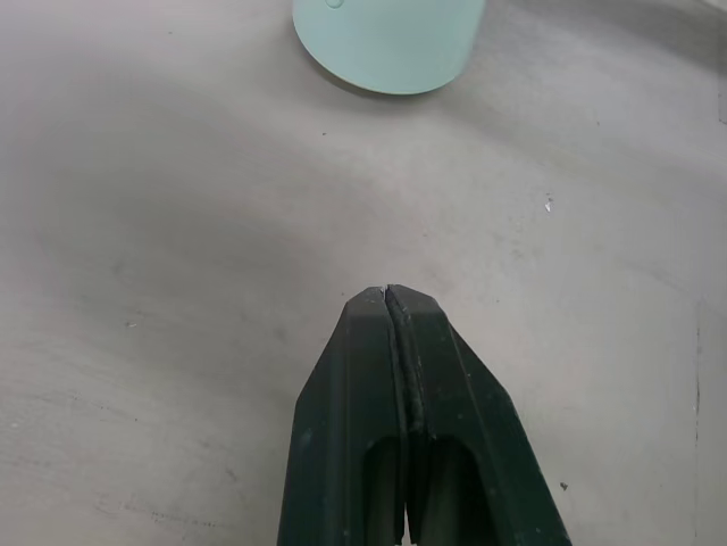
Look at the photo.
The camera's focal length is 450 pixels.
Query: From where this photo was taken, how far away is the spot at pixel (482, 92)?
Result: Approx. 20 centimetres.
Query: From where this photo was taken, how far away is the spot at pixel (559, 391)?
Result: Approx. 14 centimetres.
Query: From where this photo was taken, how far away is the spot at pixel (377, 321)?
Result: Approx. 7 centimetres.
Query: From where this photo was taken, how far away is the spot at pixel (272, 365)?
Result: Approx. 13 centimetres.
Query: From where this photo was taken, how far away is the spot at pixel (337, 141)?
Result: Approx. 17 centimetres.
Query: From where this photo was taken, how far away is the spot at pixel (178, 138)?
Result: Approx. 16 centimetres.
